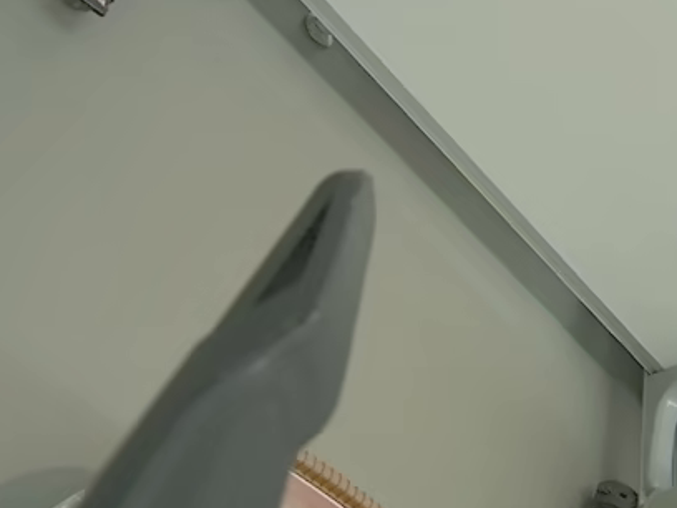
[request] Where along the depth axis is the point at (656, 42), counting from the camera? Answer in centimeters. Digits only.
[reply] 69.6
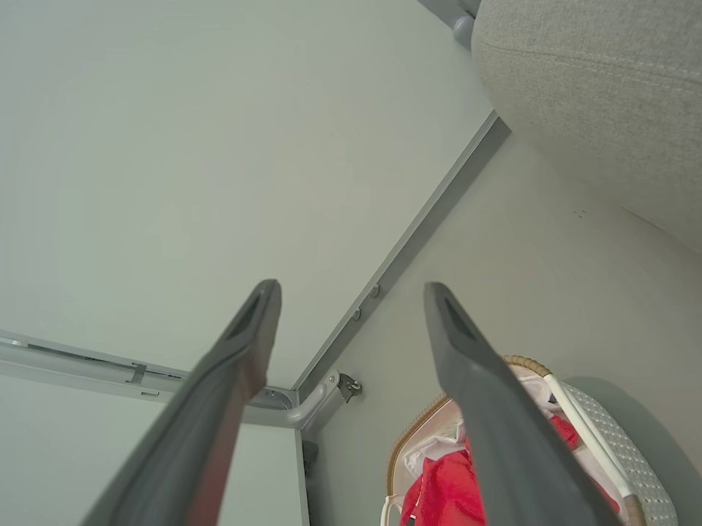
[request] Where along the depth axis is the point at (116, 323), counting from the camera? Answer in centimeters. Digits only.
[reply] 83.5
